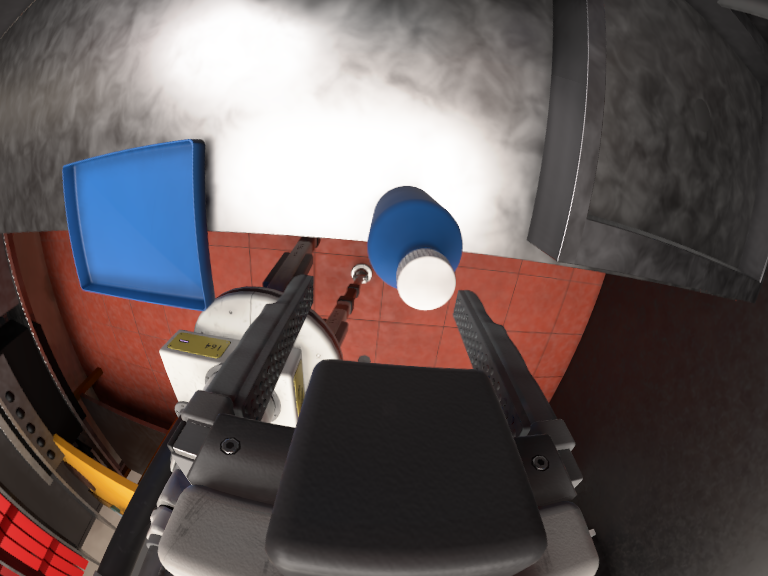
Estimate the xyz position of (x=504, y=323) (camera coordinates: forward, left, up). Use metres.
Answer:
(1.501, -0.641, -0.189)

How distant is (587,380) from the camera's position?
4.652 ft

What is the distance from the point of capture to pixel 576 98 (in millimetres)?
251

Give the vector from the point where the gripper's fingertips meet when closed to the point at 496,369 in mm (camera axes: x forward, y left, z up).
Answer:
(-66, -41, -26)

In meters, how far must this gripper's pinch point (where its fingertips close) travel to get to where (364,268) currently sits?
1.194

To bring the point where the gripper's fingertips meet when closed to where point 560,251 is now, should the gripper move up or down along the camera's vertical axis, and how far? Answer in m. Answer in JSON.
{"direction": "up", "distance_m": 0.048}

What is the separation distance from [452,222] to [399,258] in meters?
0.061

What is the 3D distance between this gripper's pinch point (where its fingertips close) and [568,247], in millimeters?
265

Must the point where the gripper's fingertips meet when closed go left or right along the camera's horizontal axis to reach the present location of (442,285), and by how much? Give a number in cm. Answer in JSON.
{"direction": "right", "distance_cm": 3.7}

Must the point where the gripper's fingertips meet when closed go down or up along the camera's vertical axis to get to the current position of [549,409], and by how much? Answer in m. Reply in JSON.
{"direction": "down", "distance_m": 0.035}

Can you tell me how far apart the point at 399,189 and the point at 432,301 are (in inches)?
7.26

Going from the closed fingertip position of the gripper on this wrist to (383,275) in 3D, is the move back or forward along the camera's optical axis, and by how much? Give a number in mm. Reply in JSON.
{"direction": "forward", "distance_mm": 88}

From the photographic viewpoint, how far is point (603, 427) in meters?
1.186

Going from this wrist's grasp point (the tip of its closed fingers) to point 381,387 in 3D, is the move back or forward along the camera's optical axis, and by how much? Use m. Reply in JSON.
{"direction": "back", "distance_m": 0.124}

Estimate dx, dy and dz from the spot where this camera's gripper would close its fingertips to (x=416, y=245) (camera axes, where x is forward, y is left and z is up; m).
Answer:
(0.045, -0.023, 0.035)

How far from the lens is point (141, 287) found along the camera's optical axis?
17.00 inches

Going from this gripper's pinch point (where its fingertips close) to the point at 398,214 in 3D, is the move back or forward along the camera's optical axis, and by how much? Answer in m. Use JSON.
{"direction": "forward", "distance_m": 0.067}

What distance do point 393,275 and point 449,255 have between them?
0.155ft

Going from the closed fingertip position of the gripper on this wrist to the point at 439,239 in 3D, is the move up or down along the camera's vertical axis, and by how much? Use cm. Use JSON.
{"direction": "up", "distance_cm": 4.1}

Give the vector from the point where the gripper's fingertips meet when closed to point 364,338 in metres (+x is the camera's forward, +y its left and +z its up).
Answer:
(1.373, 0.102, -0.258)
